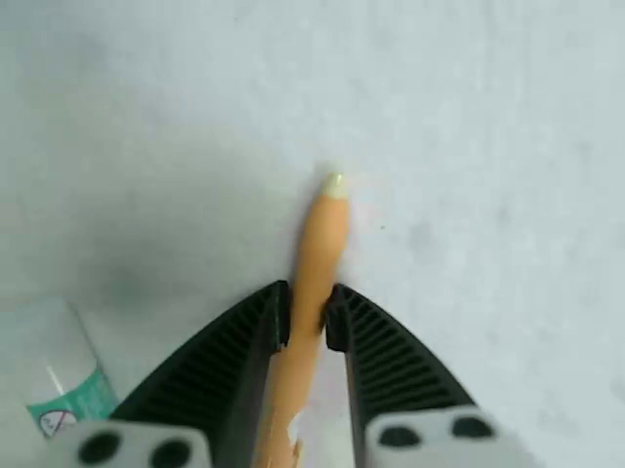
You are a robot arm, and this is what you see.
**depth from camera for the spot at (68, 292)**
Measured from the camera, the spot at (68, 292) is 13.3cm away.

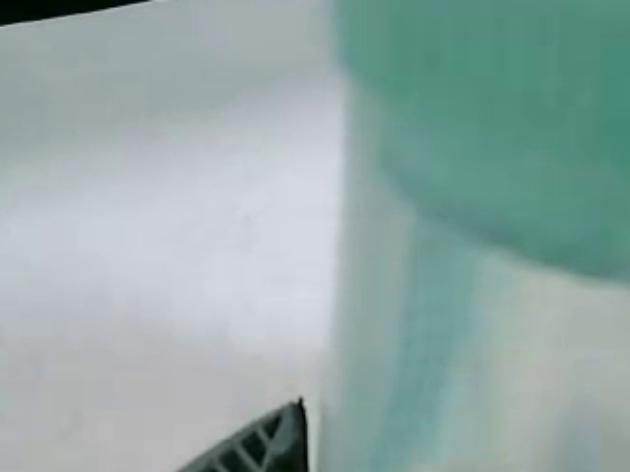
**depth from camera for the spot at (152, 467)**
Measured from the camera, the spot at (152, 467) is 26.4cm away.

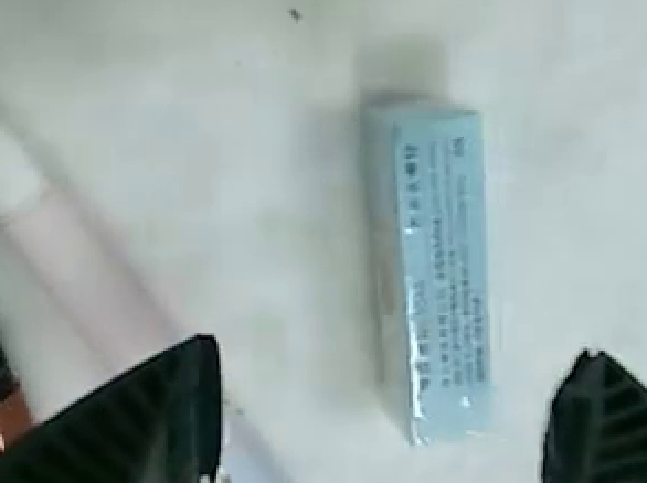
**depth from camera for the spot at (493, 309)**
Measured from the camera, the spot at (493, 309) is 19.4cm away.

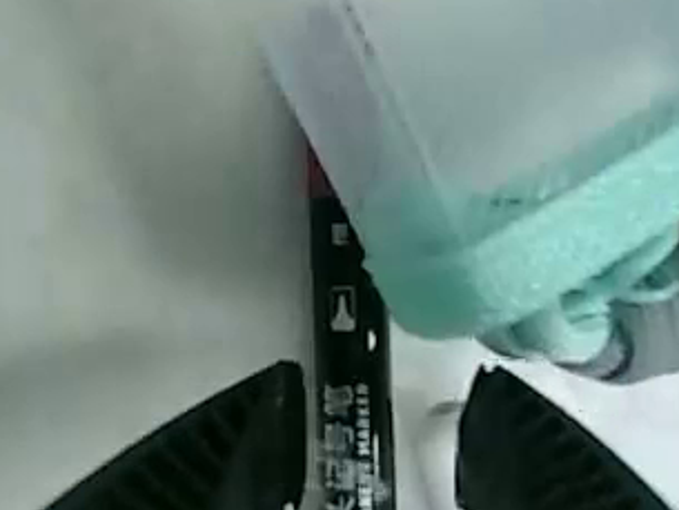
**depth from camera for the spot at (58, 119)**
Measured from the camera, the spot at (58, 119) is 12.4cm away.

